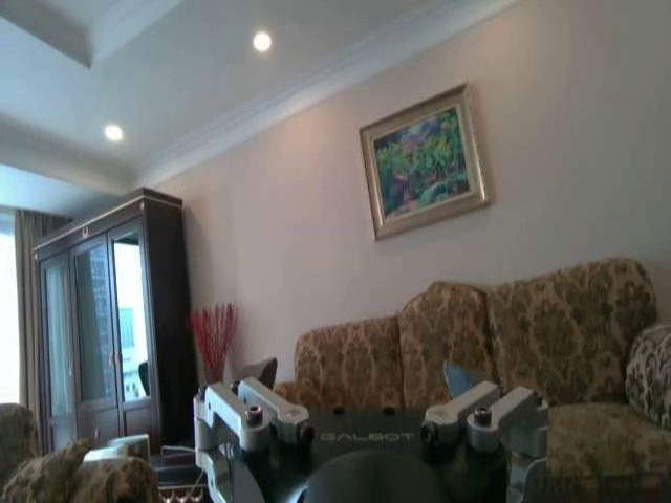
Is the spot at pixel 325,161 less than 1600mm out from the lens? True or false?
False
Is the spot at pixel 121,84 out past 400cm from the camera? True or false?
False
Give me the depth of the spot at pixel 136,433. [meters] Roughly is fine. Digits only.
2.73
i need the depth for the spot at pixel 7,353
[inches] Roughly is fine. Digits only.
125
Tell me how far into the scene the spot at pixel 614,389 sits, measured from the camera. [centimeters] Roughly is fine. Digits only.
162
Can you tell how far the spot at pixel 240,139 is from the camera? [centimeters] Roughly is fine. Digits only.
306
